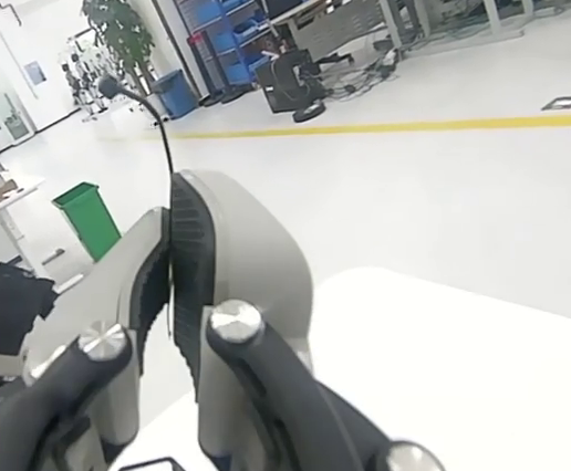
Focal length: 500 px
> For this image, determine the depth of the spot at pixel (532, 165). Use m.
I'd say 2.131 m.
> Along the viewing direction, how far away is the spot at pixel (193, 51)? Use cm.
Approximately 490.7 cm.
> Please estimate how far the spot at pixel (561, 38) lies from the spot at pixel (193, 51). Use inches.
That's roughly 123.5 in.
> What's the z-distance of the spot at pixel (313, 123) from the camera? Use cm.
355.4 cm from the camera.
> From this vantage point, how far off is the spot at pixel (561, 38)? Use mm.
Its depth is about 3101 mm.
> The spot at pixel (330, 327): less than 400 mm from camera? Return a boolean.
false
